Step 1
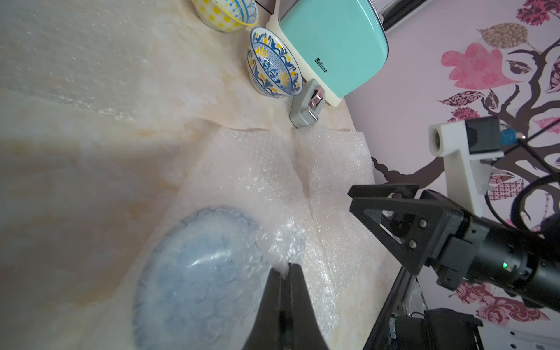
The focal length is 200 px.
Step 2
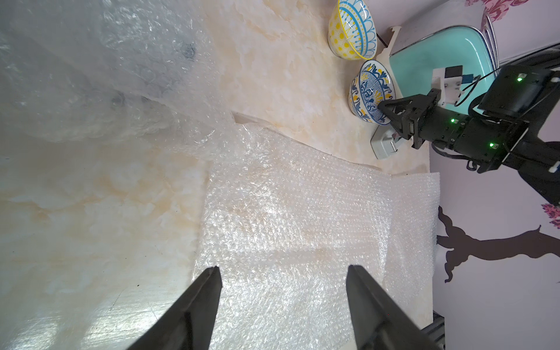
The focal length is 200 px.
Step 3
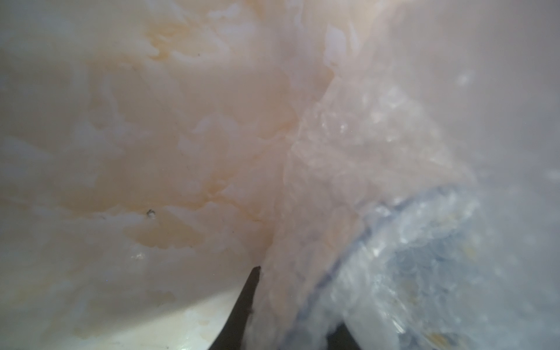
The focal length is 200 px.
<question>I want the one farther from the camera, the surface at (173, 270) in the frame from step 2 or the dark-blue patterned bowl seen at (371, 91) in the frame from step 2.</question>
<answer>The dark-blue patterned bowl seen at (371, 91) in the frame from step 2</answer>
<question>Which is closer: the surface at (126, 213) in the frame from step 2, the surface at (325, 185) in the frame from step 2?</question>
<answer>The surface at (126, 213) in the frame from step 2</answer>
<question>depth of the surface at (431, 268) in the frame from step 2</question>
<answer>57.7 cm</answer>
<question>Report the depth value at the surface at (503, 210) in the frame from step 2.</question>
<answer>55.8 cm</answer>
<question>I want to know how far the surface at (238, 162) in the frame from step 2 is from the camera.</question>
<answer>24.9 cm</answer>
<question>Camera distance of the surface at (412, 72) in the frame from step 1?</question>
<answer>62.2 cm</answer>
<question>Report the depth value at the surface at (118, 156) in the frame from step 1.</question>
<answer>17.4 cm</answer>
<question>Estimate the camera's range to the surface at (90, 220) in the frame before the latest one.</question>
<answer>16.6 cm</answer>
